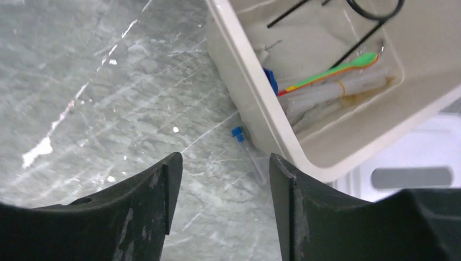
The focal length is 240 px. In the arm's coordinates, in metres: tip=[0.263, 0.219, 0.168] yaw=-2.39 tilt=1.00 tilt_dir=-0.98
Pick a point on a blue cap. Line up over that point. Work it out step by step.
Blue cap: pixel (237, 131)
Where the gripper would land: (201, 157)
Gap right in the image ≈ 0.048 m
Gap up in the image ≈ 0.033 m
Image right, in the arm's axes = (cos(yaw), sin(yaw)) = (cos(-2.39), sin(-2.39)) = (-0.731, -0.683)
Image up, in the arm's axes = (-sin(yaw), cos(yaw)) = (0.683, -0.731)
Move = gap right × image right + gap up × image up = 0.048 × (-0.731, -0.683) + 0.033 × (0.683, -0.731) = (-0.013, -0.057) m
New position = tip + move = (0.263, 0.219) + (-0.013, -0.057) = (0.250, 0.162) m
Length of the move = √((-0.013)² + (-0.057)²) = 0.058 m
Lined up already (within 0.02 m)? 0.058 ≥ 0.02, so no
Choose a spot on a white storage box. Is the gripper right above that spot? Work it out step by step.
White storage box: pixel (327, 149)
Where the gripper would land: (201, 157)
Gap right in the image ≈ 0.115 m
Gap up in the image ≈ 0.009 m
Image right, in the arm's axes = (cos(yaw), sin(yaw)) = (cos(-2.39), sin(-2.39)) = (-0.731, -0.683)
Image up, in the arm's axes = (-sin(yaw), cos(yaw)) = (0.683, -0.731)
Move = gap right × image right + gap up × image up = 0.115 × (-0.731, -0.683) + 0.009 × (0.683, -0.731) = (-0.078, -0.085) m
New position = tip + move = (0.263, 0.219) + (-0.078, -0.085) = (0.185, 0.134) m
Length of the move = √((-0.078)² + (-0.085)²) = 0.115 m
Lined up (within 0.02 m)? 0.115 ≥ 0.02, so no
